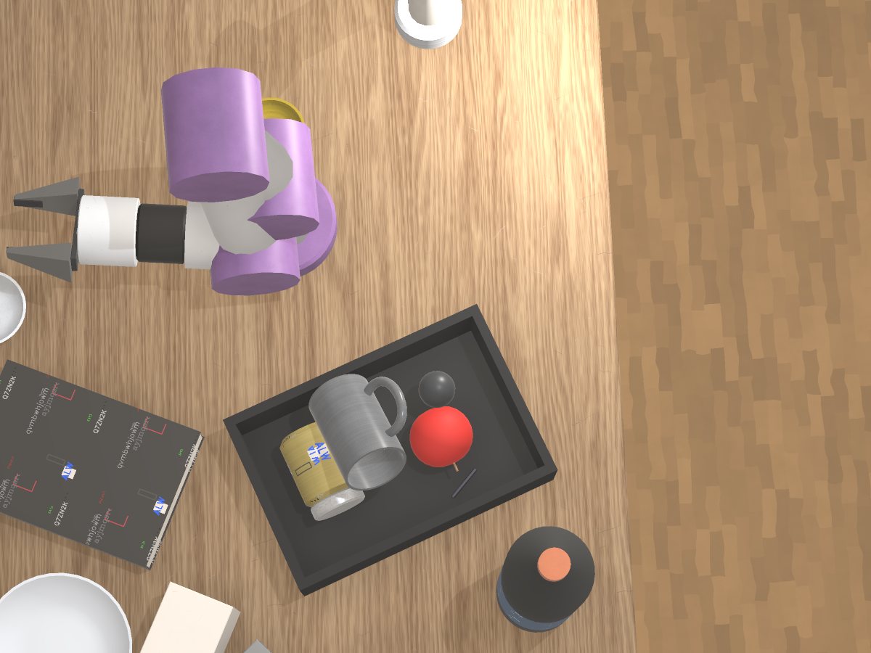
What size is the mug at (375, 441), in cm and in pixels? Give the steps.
Real size ≈ 12.1 cm
Edges: (343, 375), (393, 478)
Size in pixels = √((393 − 343)² + (478 − 375)²) = 114 px
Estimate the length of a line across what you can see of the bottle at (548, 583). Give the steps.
Real size ≈ 8.6 cm
Edges: (511, 546), (575, 610)
Size in pixels = √((575 − 511)² + (610 − 546)²) = 91 px
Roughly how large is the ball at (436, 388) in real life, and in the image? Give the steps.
Real size ≈ 3.9 cm
Edges: (436, 371), (436, 407)
Size in pixels = 407 − 371 = 36 px
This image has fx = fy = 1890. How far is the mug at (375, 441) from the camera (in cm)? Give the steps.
Depth = focal length × real size ÷ size in pixels = 1890 × 12.1 ÷ 114 = 200.6 cm
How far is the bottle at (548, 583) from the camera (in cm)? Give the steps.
Depth = focal length × real size ÷ size in pixels = 1890 × 8.6 ÷ 91 = 178.6 cm
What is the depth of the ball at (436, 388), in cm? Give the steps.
Depth = focal length × real size ÷ size in pixels = 1890 × 3.9 ÷ 36 = 204.8 cm
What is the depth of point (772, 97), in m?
2.997
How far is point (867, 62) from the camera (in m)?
3.011
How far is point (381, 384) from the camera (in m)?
1.975
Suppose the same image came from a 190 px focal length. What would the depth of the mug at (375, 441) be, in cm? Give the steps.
Depth = focal length × real size ÷ size in pixels = 190 × 12.1 ÷ 114 = 20.2 cm
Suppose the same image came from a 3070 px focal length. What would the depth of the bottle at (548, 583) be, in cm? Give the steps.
Depth = focal length × real size ÷ size in pixels = 3070 × 8.6 ÷ 91 = 290.1 cm
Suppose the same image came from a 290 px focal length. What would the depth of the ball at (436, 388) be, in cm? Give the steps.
Depth = focal length × real size ÷ size in pixels = 290 × 3.9 ÷ 36 = 31.4 cm
